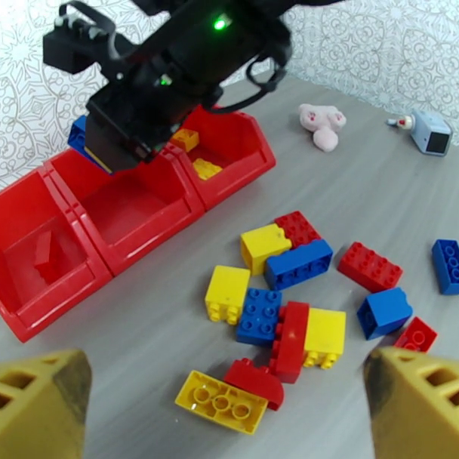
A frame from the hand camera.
Prompt: Suppose a robot labels objects in order along a horizontal pass, and the red lego located at (361, 265) gets an earlier label than the yellow brick located at (263, 242). Did it start at the left or right?
Response: right

Prompt: Suppose the picture is spun 180°: on which side of the yellow brick located at (263, 242) does the blue lego located at (385, 311) land, right or left?
Response: left

Prompt: Because of the blue brick located at (452, 275), which side of the frame is the safe lane, right or left?
Response: left

Prompt: From the camera's view, to which side is the blue brick located at (452, 275) displaced from the gripper, left or right?
Response: right

Prompt: Which vertical line of a 3x3 composition grid lies farther from the blue lego located at (385, 311): right or left?
Response: left

